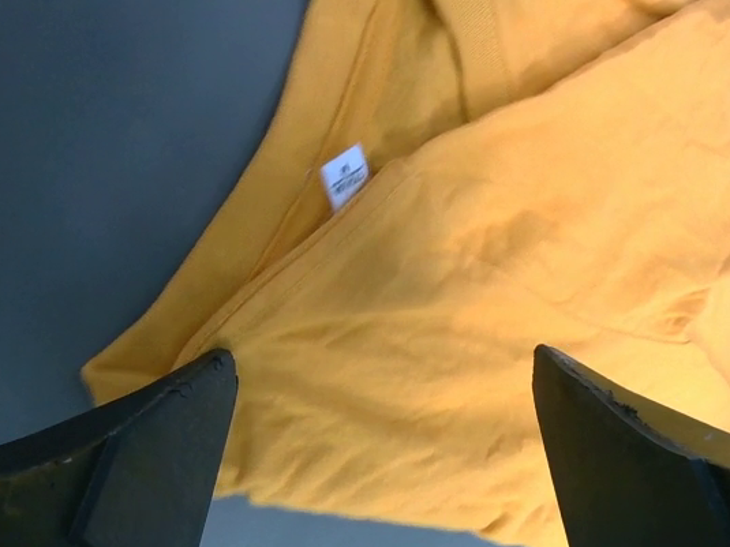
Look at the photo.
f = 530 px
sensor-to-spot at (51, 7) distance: 0.12 m.
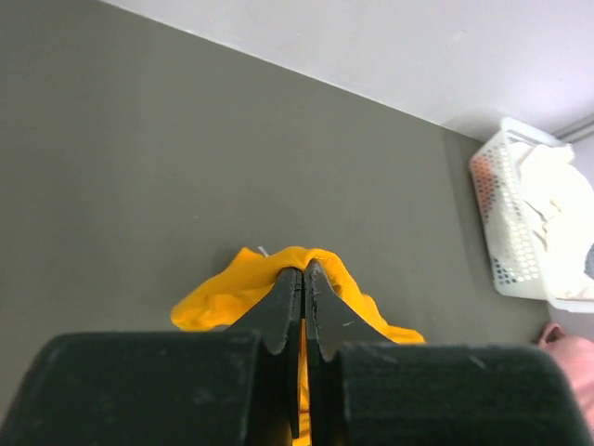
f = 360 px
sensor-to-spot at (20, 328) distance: 0.30 m.
